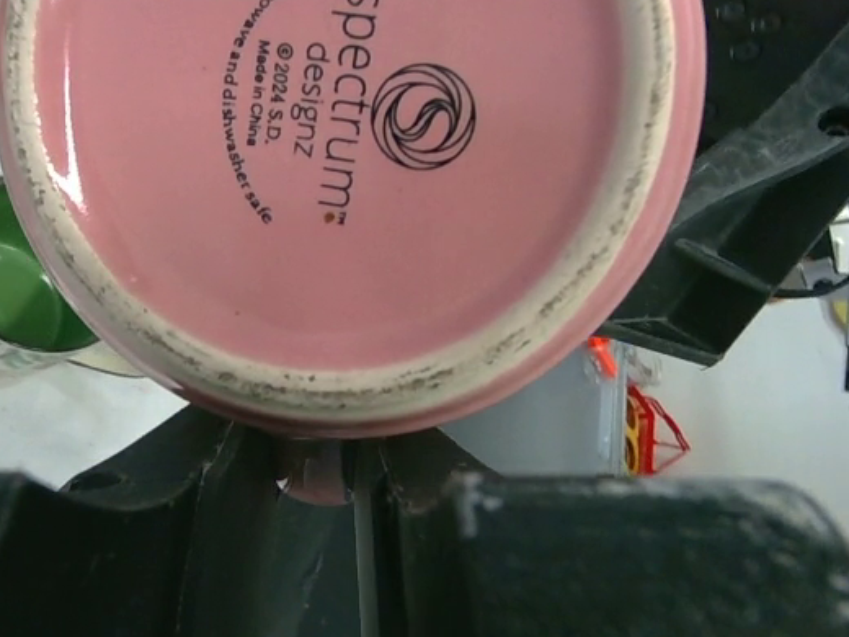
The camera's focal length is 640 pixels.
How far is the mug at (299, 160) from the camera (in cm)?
8.5
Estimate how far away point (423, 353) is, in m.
0.08
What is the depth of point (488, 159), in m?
0.08
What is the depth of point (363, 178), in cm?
8.6
